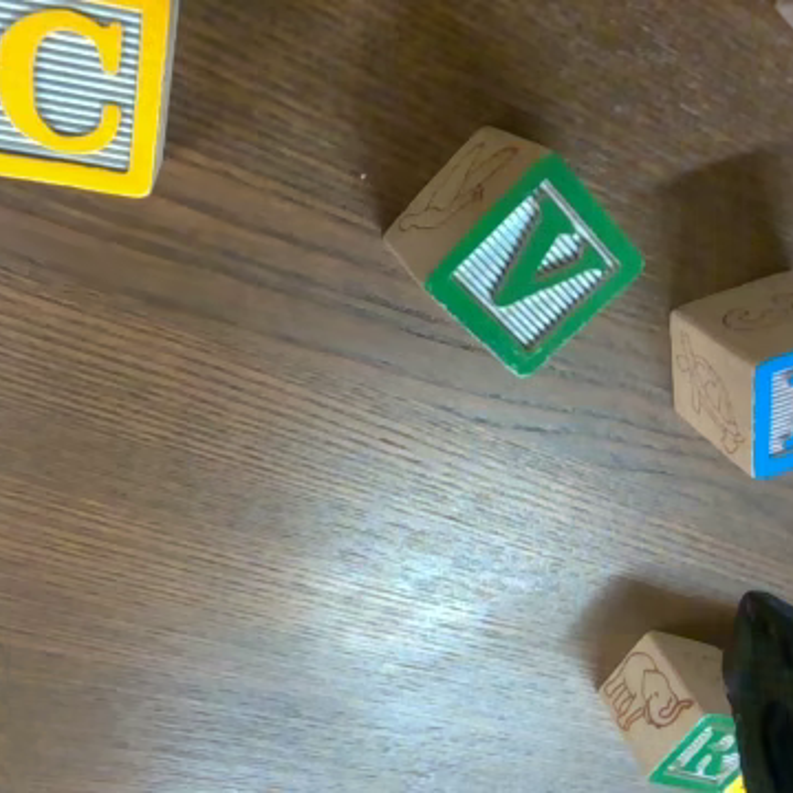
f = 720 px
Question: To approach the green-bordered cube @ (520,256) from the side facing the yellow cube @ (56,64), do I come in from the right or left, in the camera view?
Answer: left

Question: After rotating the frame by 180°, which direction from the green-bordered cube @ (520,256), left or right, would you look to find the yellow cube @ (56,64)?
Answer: right

